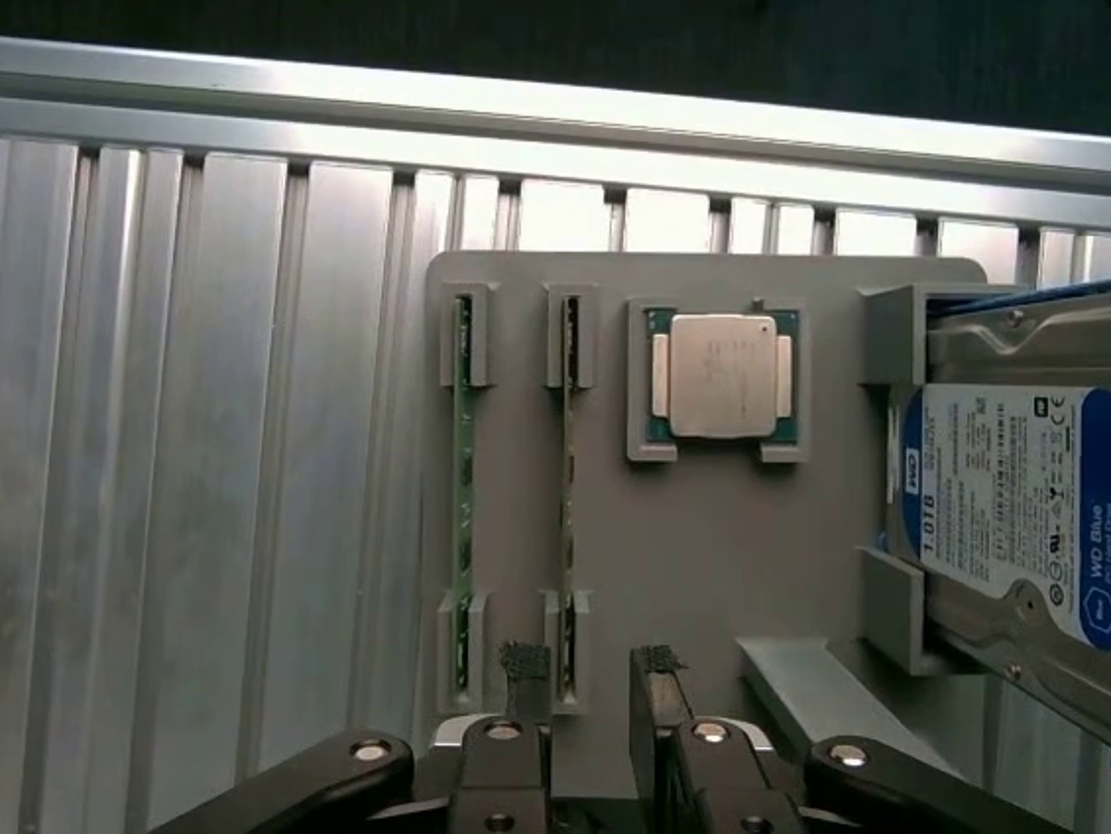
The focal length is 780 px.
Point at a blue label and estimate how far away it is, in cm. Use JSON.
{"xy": [1098, 539], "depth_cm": 17.3}
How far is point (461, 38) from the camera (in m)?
1.151
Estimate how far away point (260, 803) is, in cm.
8.8
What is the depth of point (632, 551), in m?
0.282
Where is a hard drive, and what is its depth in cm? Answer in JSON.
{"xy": [1037, 488], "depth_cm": 19.5}
